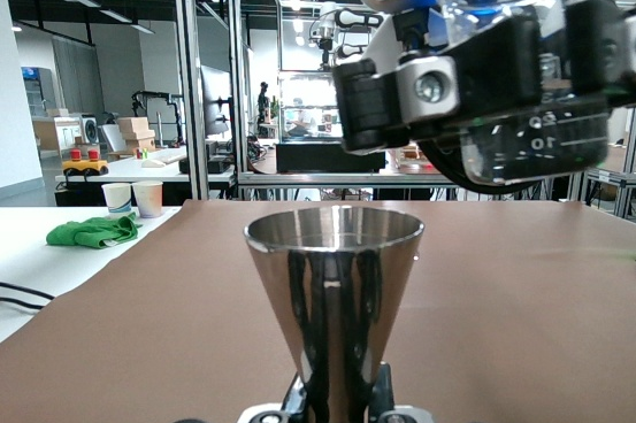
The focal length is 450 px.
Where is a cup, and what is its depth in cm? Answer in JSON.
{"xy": [150, 191], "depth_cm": 115.7}
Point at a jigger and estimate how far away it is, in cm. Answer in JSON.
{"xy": [334, 264], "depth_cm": 10.4}
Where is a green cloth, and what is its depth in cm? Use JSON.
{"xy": [98, 231], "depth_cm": 94.5}
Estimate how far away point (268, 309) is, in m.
0.620
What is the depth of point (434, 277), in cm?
75.9
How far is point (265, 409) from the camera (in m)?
0.126
